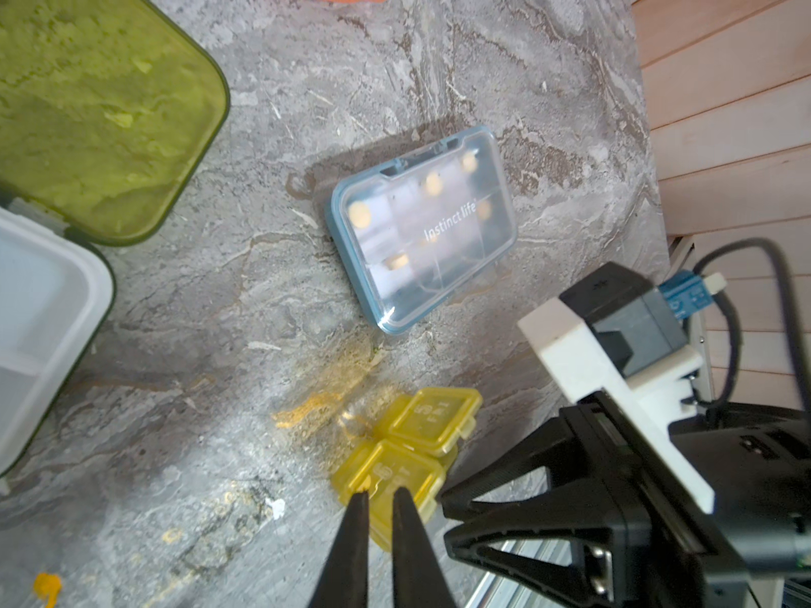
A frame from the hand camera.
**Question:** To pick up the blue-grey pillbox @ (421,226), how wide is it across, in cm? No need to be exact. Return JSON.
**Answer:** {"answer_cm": 6}

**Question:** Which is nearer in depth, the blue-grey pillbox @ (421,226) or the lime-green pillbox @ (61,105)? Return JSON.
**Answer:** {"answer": "lime-green pillbox"}

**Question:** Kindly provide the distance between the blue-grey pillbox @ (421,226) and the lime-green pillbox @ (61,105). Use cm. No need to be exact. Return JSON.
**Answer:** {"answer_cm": 13}

